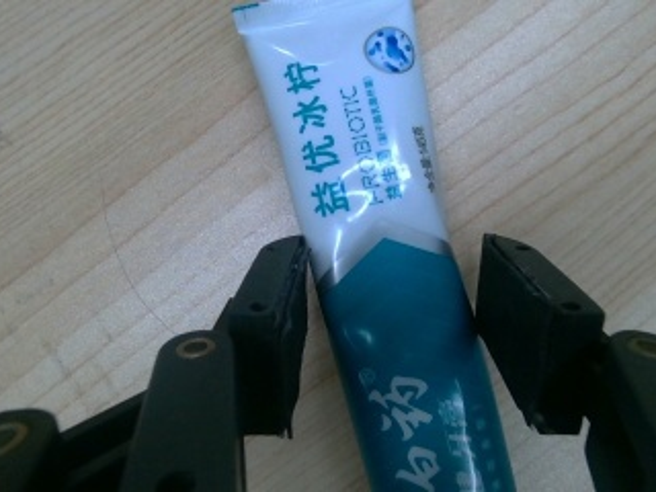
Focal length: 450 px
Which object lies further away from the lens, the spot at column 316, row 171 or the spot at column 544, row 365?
The spot at column 316, row 171, I'd say.
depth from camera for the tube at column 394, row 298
It's about 0.085 m away.
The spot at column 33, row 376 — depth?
Around 0.128 m.
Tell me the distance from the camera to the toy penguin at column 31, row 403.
No toy penguin in view, so I can't say.
